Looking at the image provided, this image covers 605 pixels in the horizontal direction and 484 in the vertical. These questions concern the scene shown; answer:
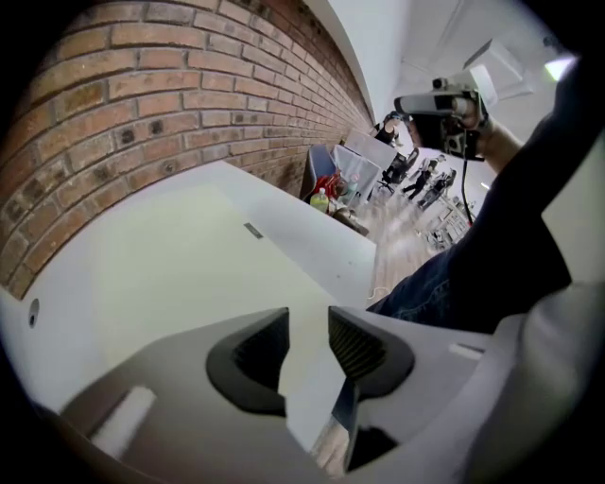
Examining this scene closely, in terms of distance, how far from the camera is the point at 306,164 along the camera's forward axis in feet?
2.52

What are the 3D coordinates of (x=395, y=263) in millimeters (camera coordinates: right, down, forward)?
(990, 266, 1402)

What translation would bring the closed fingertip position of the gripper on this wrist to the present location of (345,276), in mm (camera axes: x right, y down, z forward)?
(71, 21, 162)

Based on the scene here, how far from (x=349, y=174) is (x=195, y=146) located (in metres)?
1.55

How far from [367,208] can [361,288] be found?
2051mm

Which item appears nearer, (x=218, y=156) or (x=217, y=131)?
(x=217, y=131)

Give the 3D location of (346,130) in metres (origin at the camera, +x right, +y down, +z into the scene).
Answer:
(0.527, -1.394, 1.535)

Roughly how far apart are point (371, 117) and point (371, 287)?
312.3 centimetres

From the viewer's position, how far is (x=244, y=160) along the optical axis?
552 millimetres

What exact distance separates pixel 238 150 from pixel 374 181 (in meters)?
1.39

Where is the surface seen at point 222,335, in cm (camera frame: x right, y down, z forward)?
(-4.5, 5.2, 6.2)

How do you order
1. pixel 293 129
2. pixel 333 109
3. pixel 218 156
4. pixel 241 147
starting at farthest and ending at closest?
pixel 333 109, pixel 293 129, pixel 241 147, pixel 218 156

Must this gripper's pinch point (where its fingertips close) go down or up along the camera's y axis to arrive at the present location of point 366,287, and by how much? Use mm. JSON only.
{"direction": "down", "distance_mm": 45}

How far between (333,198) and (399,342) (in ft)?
3.38

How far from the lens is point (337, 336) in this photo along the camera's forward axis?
97 millimetres

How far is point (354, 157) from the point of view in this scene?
4.686 feet

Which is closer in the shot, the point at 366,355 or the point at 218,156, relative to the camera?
the point at 366,355

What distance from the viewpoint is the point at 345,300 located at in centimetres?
23.6

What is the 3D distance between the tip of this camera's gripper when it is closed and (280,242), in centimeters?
18.9

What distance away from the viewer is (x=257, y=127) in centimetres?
49.3

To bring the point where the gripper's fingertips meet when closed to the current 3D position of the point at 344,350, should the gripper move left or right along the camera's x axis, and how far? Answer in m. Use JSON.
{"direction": "right", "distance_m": 0.021}

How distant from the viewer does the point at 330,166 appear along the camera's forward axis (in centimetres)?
98.4

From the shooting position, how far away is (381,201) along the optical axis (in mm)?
2447

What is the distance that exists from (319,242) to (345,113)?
1.64 m

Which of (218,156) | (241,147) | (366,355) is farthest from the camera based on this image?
(241,147)

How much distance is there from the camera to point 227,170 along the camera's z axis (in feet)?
1.34

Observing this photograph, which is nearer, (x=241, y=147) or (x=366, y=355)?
(x=366, y=355)
